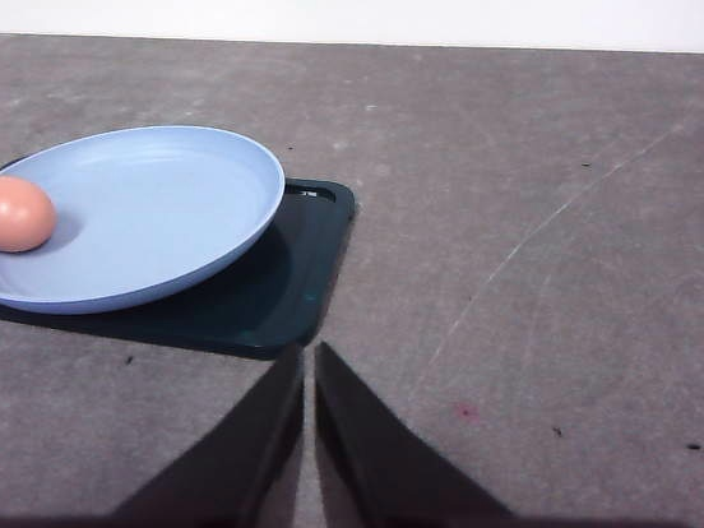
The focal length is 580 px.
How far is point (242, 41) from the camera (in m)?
0.724
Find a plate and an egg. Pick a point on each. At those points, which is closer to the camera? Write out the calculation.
Plate: pixel (161, 204), depth ≈ 38.1 cm
Egg: pixel (8, 211), depth ≈ 32.5 cm
Comparison: 32.5 < 38.1
Answer: egg
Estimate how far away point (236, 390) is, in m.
0.264
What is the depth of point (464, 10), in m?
0.666
